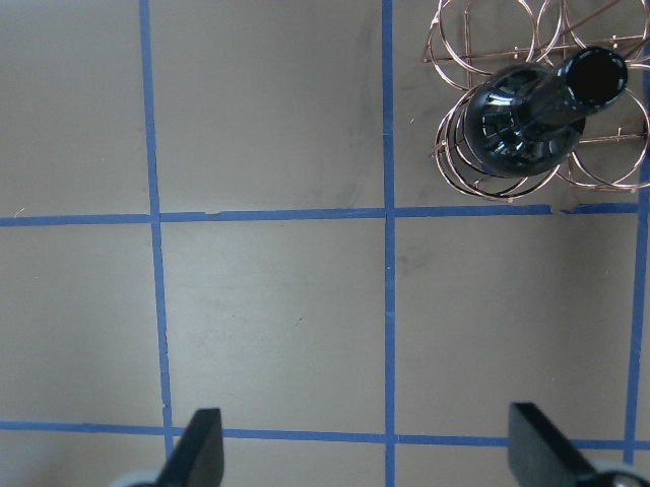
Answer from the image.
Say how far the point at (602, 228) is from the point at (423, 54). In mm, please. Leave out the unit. 239
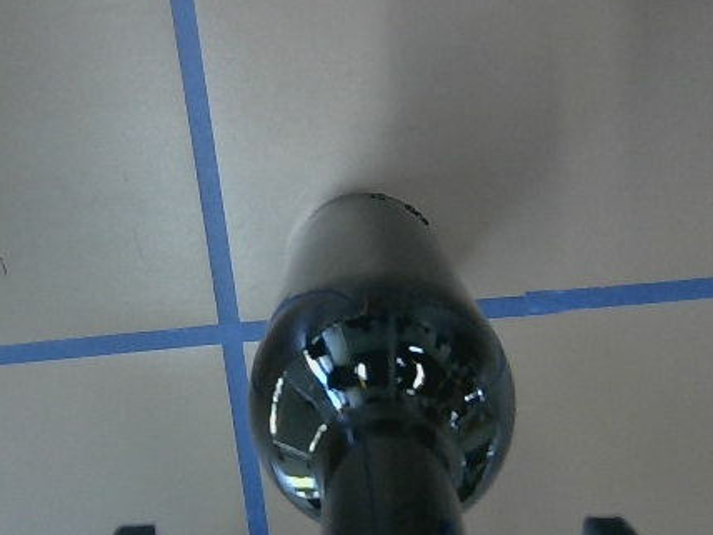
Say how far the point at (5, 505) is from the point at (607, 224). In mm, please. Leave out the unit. 327
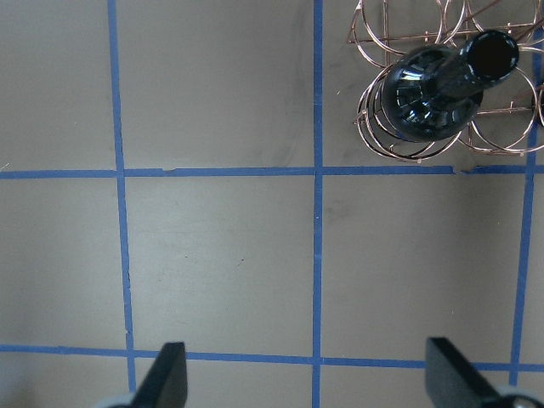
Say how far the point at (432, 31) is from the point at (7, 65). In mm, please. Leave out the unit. 508
